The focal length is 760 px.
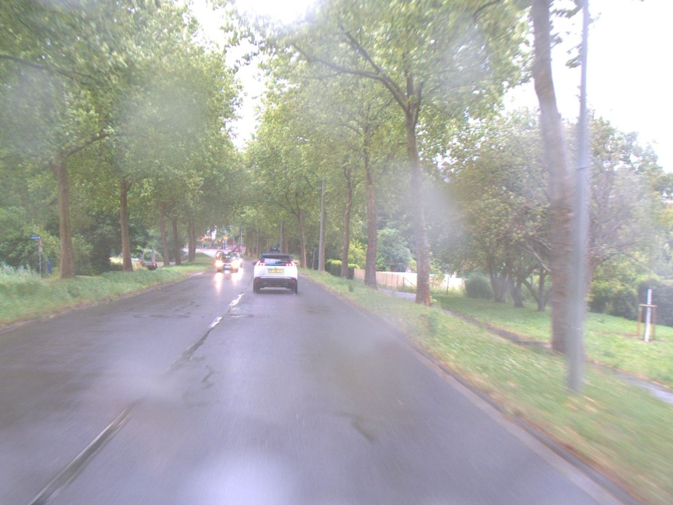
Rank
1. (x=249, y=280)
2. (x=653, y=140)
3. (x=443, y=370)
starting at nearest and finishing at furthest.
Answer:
(x=443, y=370) → (x=249, y=280) → (x=653, y=140)

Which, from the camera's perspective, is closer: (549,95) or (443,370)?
(443,370)

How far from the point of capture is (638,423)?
6616 mm

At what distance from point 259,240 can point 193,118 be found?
7.10 metres

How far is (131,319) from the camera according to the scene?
17292 mm

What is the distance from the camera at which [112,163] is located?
42431 millimetres

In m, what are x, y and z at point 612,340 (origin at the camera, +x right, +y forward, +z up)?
(10.15, 28.37, -3.09)

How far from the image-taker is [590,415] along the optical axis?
6.94 meters

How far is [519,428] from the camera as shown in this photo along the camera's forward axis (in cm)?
706

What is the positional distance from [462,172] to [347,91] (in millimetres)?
14087

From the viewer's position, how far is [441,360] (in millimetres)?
11342

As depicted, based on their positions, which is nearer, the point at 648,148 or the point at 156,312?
the point at 156,312

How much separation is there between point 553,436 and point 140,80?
56.1 ft

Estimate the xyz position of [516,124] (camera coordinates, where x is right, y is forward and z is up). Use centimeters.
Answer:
(1041, 4437, 706)

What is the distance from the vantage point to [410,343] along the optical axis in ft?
45.5

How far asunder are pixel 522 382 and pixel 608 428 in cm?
200

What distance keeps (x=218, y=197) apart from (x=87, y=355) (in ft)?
196

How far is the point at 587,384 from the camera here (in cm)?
853

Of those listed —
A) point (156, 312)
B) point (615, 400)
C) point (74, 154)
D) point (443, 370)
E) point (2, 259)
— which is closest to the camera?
point (615, 400)

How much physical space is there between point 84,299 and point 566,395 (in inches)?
646

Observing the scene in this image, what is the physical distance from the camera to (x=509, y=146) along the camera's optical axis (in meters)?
36.7

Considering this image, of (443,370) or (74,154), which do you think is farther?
(74,154)

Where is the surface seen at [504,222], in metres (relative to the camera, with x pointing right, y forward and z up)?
(7.57, 34.59, 1.31)
